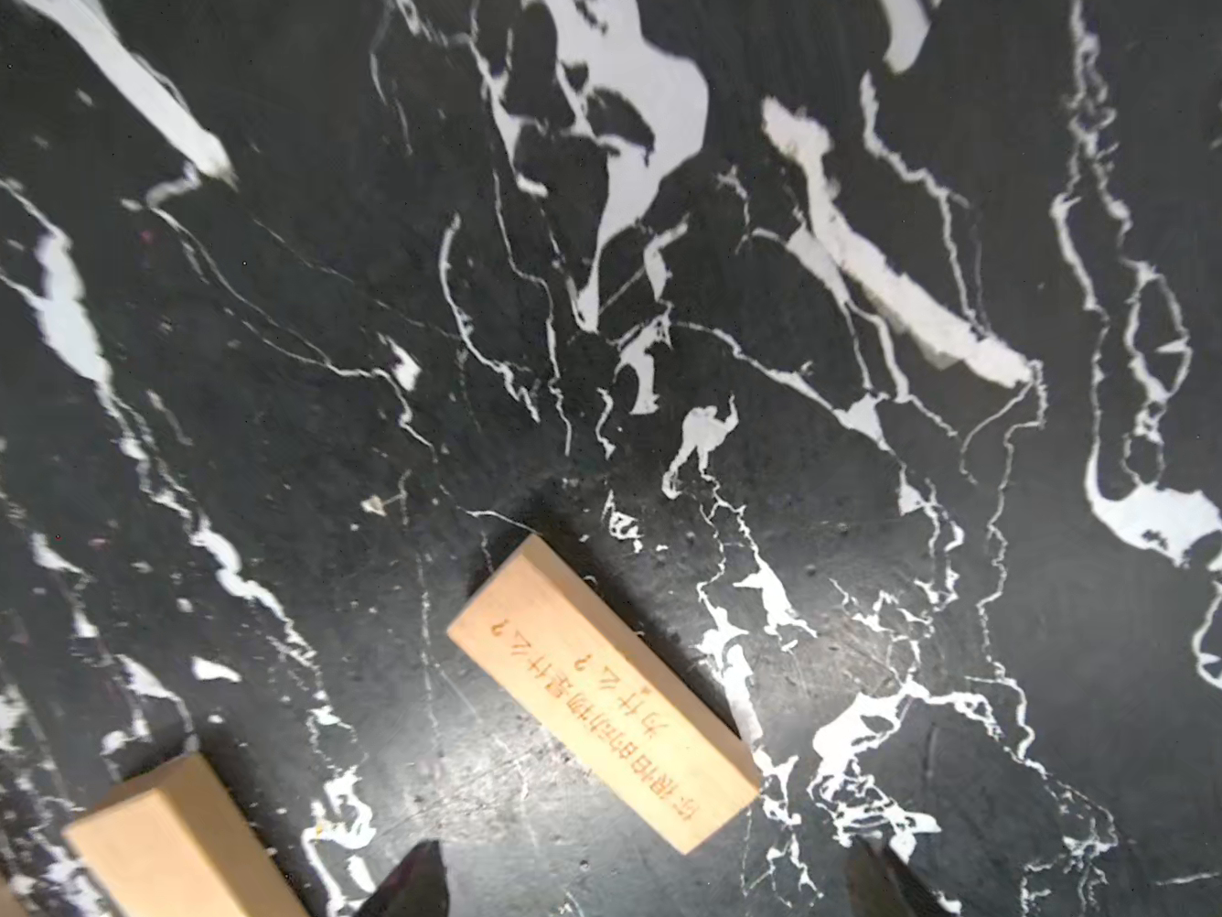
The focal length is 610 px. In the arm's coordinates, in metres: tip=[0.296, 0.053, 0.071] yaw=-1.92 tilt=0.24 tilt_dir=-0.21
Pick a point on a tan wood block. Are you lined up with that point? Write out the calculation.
Tan wood block: pixel (537, 627)
Where the gripper would land: (666, 722)
Error right in the image ~ -0.028 m
Error up in the image ~ 0.021 m
Image right, in the arm's axes = (cos(yaw), sin(yaw)) = (cos(-1.92), sin(-1.92)) = (-0.342, -0.940)
Image up, in the arm's axes = (-sin(yaw), cos(yaw)) = (0.940, -0.342)
Move = error right * image right + error up * image up = -0.028 * (-0.342, -0.940) + 0.021 * (0.940, -0.342) = (0.029, 0.019) m
Target = tip + move = (0.296, 0.053) + (0.029, 0.019) = (0.325, 0.072) m
Length of the move = sqrt(0.029**2 + 0.019**2) = 0.035 m
Lined up (within 0.02 m)? 0.035 >= 0.02, so no
